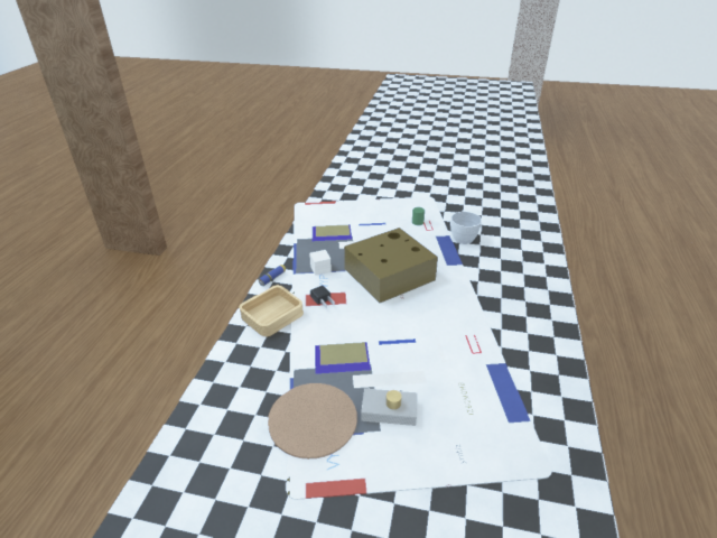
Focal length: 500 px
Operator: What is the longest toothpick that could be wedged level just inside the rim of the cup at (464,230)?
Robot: 5 cm
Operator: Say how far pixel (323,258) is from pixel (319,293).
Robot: 8 cm
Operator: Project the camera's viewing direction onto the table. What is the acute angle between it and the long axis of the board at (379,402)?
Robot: 83 degrees
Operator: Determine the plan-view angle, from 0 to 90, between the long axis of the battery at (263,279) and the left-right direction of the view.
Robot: 53 degrees
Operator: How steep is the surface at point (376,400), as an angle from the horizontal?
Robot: 0 degrees
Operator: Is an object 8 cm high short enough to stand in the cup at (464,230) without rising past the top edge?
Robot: no
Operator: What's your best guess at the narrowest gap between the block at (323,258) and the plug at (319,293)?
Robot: 5 cm
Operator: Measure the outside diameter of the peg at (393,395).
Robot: 2 cm
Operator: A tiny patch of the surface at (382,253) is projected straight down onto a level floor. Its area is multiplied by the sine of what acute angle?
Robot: 89 degrees
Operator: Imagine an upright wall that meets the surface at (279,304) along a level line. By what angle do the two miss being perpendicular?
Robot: 1 degree
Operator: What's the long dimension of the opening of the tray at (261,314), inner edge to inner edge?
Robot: 7 cm
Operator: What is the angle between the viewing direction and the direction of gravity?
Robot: 54 degrees
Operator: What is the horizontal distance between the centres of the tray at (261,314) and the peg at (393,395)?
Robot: 24 cm
